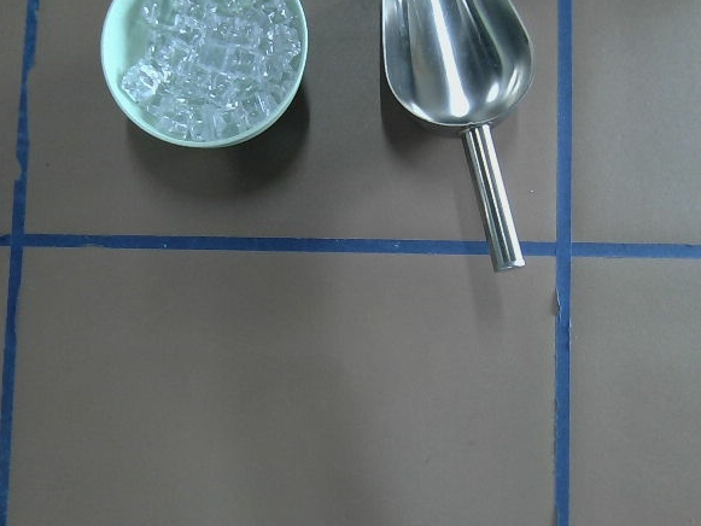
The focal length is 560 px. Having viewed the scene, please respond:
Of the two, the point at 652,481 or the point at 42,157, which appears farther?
the point at 42,157

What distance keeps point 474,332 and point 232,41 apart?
262 mm

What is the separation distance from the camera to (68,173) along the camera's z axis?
0.41 meters

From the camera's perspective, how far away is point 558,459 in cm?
39.1

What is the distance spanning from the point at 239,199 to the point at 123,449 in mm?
199

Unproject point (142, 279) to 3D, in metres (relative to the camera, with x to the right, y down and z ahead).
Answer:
(-0.152, 0.012, 0.408)

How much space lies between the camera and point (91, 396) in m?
0.41

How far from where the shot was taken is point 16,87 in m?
0.42

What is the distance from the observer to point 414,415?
396 millimetres

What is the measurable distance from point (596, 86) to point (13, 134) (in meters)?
0.43

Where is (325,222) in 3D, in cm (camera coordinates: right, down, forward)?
(-1.8, -2.9, 40.4)

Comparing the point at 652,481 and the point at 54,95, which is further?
the point at 54,95

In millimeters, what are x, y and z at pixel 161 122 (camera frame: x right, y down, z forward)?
(-127, -94, 371)

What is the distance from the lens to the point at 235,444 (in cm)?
40.1

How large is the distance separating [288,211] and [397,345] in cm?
12.4

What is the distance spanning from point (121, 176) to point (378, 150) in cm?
19.1

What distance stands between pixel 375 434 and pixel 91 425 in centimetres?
20.7

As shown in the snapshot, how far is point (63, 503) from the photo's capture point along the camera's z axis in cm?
40.4

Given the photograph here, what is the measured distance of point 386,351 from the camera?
1.308ft

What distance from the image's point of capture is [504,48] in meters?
0.37
